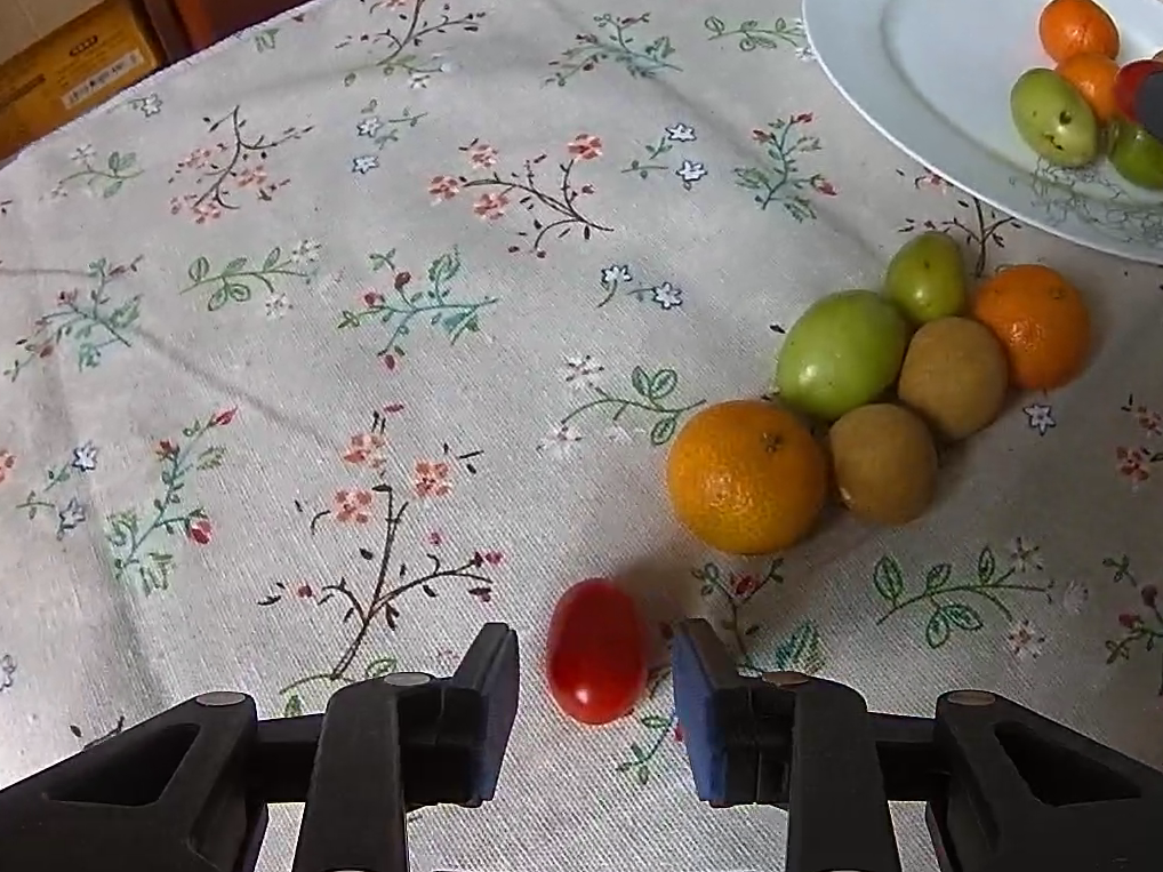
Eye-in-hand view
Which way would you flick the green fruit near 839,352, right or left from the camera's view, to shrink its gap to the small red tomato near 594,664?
Left
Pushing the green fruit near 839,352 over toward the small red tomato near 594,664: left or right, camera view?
Left
